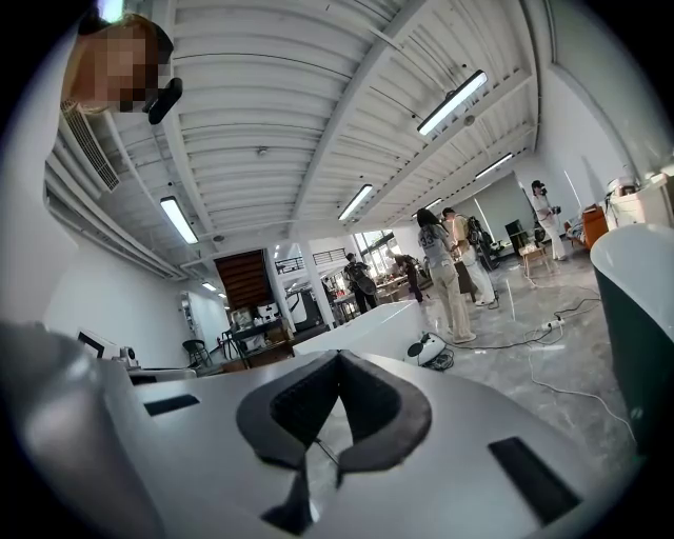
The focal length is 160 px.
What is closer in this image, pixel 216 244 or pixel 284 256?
pixel 216 244

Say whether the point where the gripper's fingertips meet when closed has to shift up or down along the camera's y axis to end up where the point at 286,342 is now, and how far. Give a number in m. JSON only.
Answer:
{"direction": "down", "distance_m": 1.478}

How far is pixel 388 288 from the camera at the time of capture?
4.83 meters

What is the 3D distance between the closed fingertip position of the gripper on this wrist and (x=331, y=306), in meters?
4.08

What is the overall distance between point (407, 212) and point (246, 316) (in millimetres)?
5722

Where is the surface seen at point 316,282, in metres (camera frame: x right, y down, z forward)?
(-0.598, 0.273, 4.001)

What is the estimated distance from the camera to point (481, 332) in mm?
1401

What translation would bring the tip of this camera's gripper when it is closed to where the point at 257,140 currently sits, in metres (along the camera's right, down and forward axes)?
(-0.958, -1.593, 1.316)

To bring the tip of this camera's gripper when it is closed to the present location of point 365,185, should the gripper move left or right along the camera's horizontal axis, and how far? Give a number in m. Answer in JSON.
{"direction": "right", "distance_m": 0.478}

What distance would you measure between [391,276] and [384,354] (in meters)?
3.53

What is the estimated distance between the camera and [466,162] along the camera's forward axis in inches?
116.77

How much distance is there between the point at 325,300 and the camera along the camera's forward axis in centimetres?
395.7

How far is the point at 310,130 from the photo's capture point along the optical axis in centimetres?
155.6

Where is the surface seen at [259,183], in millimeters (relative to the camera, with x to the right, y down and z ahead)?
(-1239, -1362, 2116)

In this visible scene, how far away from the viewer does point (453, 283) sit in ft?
5.04

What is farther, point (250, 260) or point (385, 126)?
point (250, 260)

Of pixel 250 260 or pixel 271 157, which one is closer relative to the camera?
pixel 271 157

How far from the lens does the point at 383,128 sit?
5.917ft

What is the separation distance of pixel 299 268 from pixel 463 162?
17.282 ft

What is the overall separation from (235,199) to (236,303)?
3.53m

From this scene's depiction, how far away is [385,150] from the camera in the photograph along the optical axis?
2256mm

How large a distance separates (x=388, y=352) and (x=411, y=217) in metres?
4.54

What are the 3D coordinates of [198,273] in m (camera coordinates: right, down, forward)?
(-3.764, 0.032, 3.414)

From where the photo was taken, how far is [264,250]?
161.34 inches

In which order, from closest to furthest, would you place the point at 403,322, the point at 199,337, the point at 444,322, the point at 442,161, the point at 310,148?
the point at 403,322
the point at 310,148
the point at 444,322
the point at 442,161
the point at 199,337

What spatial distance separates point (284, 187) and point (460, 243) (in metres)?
3.00

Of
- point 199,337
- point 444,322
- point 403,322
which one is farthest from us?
point 199,337
